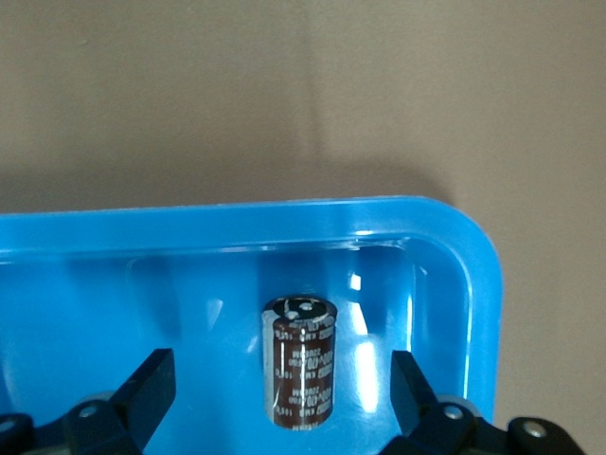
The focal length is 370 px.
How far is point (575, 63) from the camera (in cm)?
14.3
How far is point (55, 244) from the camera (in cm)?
12.6
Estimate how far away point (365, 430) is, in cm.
17.6
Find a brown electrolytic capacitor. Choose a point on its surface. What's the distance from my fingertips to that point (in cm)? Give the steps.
Where the fingertips would meet: at (282, 370), depth: about 16.4 cm
Brown electrolytic capacitor: at (303, 360), depth: about 13.6 cm
Ahead = object depth - fingertip depth = 13.6 - 16.4 = -2.8 cm
Right of the fingertips: about 0.9 cm
Down from the fingertips: about -1.4 cm
Distance = sqrt(ahead^2 + right^2 + down^2) = sqrt((-2.8)^2 + 0.9^2 + (-1.4)^2) = 3.3 cm
